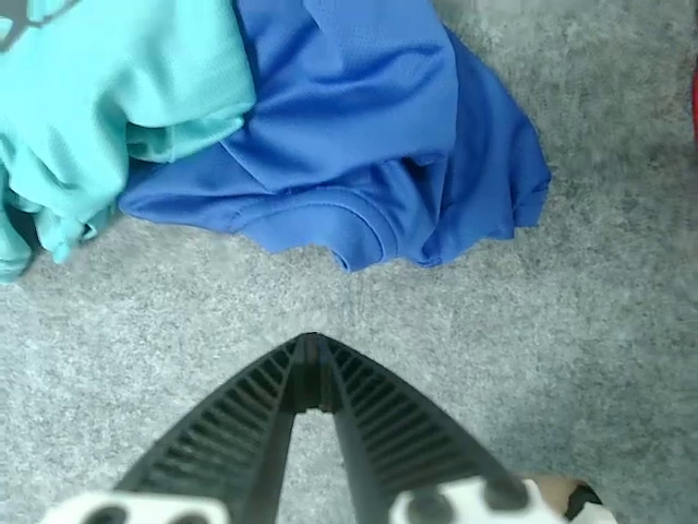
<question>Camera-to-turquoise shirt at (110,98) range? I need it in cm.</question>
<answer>18.7 cm</answer>
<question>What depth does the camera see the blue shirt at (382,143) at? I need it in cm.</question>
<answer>18.9 cm</answer>
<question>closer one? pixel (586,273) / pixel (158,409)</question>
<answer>Pixel (586,273)</answer>
